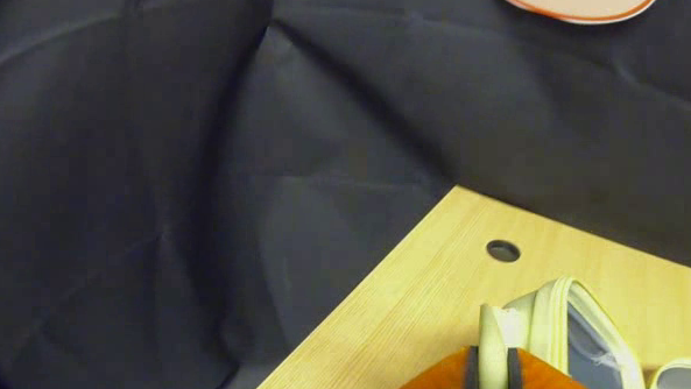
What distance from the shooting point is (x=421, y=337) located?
42.4 cm

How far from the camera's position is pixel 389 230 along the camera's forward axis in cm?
79.8

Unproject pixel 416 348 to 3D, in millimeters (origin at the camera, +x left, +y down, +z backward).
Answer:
(-71, 209, -408)

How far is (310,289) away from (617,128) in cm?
75.0

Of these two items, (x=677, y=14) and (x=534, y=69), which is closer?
(x=677, y=14)

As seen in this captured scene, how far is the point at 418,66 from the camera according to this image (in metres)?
0.60

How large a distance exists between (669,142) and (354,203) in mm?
605

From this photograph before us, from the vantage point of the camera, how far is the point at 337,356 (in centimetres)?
39.9

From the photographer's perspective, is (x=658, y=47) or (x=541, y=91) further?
(x=541, y=91)

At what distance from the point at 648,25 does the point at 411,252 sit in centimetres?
52.3

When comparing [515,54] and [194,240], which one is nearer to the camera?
[515,54]

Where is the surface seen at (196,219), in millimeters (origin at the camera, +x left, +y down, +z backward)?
(305, 53, -706)

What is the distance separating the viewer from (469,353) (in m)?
0.13

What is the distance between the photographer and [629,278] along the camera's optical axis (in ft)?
1.56

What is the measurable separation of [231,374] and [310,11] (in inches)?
38.58

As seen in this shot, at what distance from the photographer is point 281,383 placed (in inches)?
14.23

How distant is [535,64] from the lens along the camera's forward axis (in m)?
0.48

